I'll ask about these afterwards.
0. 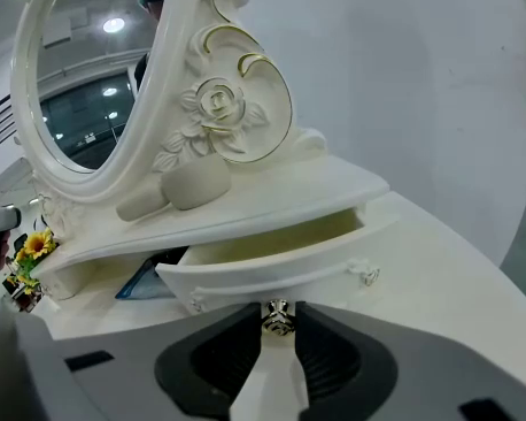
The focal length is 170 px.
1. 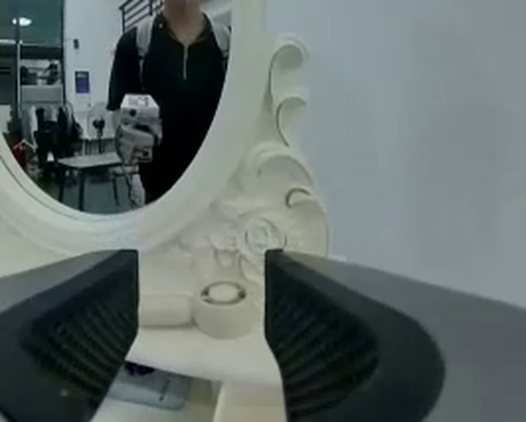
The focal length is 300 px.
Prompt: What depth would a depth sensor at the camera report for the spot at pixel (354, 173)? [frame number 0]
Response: About 0.141 m

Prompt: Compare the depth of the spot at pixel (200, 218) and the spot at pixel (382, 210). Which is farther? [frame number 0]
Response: The spot at pixel (382, 210)

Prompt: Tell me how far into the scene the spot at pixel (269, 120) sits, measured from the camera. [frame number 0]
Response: About 0.203 m

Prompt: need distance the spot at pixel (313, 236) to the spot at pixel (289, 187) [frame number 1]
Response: About 0.068 m

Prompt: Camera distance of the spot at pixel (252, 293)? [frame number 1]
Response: About 0.352 m

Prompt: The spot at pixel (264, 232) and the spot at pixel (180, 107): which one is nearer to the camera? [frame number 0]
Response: The spot at pixel (264, 232)

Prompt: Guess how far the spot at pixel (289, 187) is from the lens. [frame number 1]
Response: About 0.369 m

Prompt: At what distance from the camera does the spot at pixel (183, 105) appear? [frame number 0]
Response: About 0.201 m

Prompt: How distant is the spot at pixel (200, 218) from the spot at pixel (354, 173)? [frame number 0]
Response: About 0.139 m

